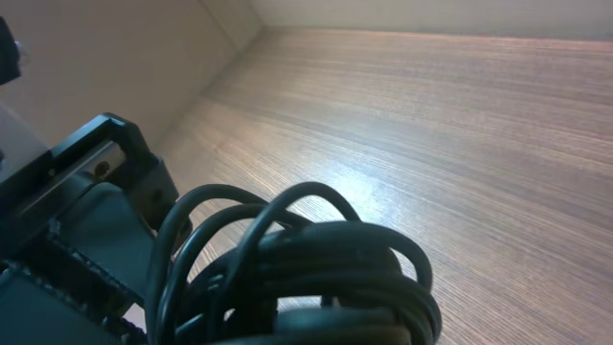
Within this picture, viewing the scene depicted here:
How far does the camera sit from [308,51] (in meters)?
0.685

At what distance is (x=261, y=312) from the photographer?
0.260ft

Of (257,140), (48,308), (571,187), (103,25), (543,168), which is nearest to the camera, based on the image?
(48,308)

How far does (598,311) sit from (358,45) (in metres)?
0.522

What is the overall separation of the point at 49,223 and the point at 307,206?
1.201 ft

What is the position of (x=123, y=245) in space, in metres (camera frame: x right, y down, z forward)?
(-0.050, 0.021, 0.086)

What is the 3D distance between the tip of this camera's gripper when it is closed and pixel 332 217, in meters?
0.320

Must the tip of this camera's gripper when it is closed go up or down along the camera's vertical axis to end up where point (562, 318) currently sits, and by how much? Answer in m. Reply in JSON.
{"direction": "down", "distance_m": 0.084}

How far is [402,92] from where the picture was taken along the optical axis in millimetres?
477

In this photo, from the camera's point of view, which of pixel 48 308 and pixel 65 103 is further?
pixel 65 103

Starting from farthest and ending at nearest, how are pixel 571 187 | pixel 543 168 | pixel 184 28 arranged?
1. pixel 184 28
2. pixel 543 168
3. pixel 571 187

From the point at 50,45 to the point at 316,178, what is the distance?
1.979 feet

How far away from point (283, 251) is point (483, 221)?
0.308 metres

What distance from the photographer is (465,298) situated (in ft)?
0.948

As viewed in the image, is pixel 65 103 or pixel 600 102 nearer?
pixel 600 102

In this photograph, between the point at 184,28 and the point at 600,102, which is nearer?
the point at 600,102

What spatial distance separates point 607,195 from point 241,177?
18.52 inches

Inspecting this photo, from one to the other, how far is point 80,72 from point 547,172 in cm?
82.7

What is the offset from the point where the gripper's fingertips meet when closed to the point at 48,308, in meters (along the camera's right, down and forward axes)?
(-0.062, -0.002, -0.020)

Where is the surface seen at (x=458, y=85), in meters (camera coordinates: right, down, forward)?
(0.217, -0.120, 0.432)

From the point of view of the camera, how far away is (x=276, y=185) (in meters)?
0.497

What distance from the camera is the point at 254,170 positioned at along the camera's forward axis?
1.789 feet

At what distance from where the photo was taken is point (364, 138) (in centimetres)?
46.2

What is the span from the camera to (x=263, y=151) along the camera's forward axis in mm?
560

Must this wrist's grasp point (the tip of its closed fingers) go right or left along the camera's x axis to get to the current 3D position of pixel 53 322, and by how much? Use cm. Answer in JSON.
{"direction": "left", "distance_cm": 6.0}

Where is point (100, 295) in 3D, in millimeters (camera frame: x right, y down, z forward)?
(-54, 33, 82)

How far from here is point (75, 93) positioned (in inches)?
26.03
